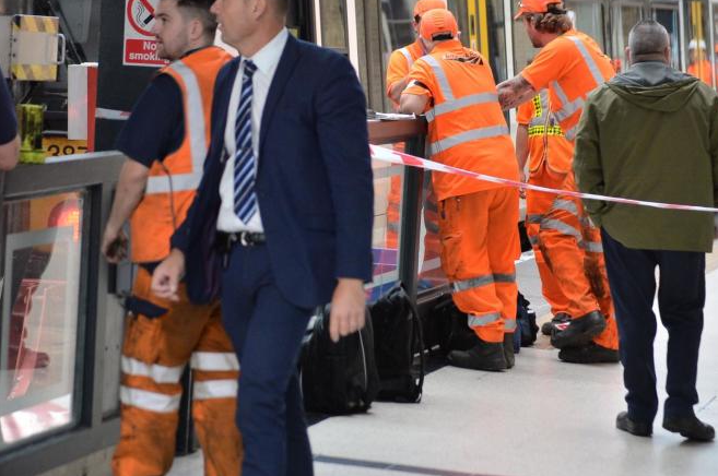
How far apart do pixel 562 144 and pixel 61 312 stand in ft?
13.9

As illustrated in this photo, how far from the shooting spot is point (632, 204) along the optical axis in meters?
7.52

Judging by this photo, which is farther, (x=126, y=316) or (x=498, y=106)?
(x=498, y=106)

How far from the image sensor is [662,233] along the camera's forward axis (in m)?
7.51

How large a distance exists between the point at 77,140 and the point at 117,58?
3.36ft

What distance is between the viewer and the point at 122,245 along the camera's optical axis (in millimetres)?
5662

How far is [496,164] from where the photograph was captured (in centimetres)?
911

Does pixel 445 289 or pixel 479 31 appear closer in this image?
pixel 445 289

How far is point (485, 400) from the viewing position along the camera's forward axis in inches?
334

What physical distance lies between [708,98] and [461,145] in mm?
1728

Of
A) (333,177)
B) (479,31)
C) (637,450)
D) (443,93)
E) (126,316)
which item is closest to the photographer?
(333,177)

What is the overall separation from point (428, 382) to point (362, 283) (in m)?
3.86

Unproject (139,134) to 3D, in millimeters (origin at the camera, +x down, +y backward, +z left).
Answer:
(-311, -5522, 662)

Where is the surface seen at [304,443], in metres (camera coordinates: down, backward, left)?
(0.60, -5.40, 0.16)

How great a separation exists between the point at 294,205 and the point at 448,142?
13.6ft

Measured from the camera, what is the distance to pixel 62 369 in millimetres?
6224

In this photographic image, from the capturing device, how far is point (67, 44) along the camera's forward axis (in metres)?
9.29

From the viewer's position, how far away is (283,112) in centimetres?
511

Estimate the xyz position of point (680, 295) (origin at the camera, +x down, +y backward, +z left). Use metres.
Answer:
(0.23, -7.58, -1.30)

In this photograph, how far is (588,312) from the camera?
31.5 ft

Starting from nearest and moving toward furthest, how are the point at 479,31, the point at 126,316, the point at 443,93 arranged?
the point at 126,316, the point at 443,93, the point at 479,31

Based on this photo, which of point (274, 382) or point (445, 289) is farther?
point (445, 289)

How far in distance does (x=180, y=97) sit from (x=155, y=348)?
792mm
